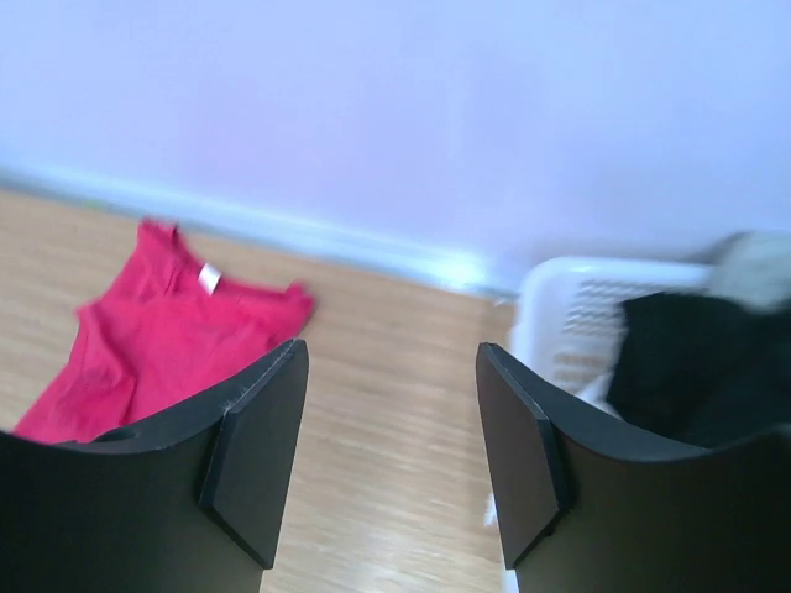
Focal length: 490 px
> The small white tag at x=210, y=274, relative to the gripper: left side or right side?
Left.
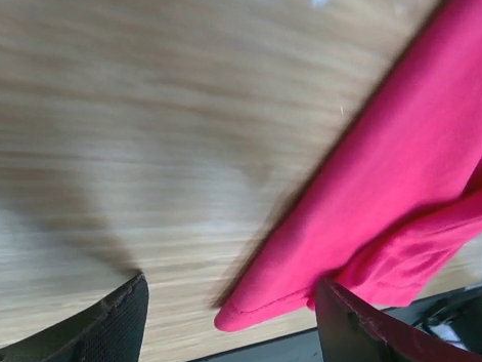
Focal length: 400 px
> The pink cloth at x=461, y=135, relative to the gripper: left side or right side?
Right.
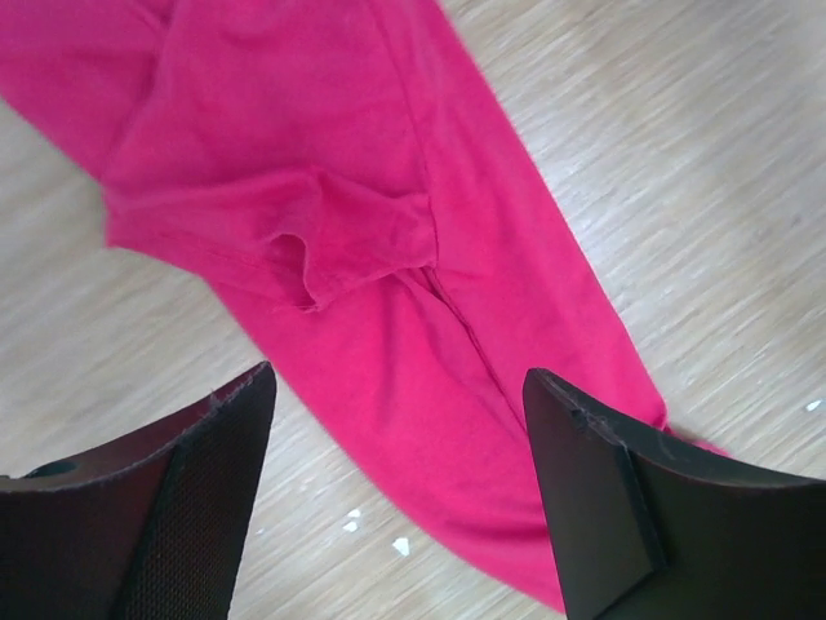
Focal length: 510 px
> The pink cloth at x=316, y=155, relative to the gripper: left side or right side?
Left.
